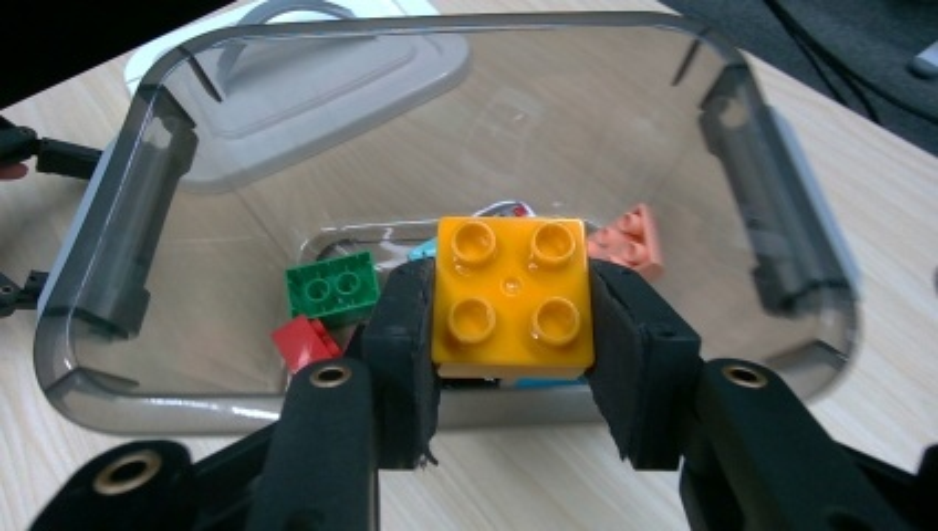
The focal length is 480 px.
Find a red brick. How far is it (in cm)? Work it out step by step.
Position in the image: (306, 339)
Endpoints: (282, 353), (328, 332)
Apparent size = √((328 - 282)² + (353 - 332)²) = 51 px
True size ≈ 2.4 cm
Distance from the camera = focal length · true size / apparent size = 480 · 2.4 / 51 = 22.6 cm
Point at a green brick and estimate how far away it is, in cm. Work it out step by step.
Position in the image: (328, 288)
Endpoints: (325, 259), (340, 326)
Apparent size = √((340 - 325)² + (326 - 259)²) = 69 px
True size ≈ 3.8 cm
Distance from the camera = focal length · true size / apparent size = 480 · 3.8 / 69 = 26.4 cm
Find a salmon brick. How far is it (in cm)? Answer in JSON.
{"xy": [631, 244], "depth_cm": 23.2}
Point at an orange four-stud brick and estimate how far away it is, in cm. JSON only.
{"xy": [512, 290], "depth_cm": 10.0}
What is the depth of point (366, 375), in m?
0.07
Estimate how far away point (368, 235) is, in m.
0.30
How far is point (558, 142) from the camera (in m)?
0.26
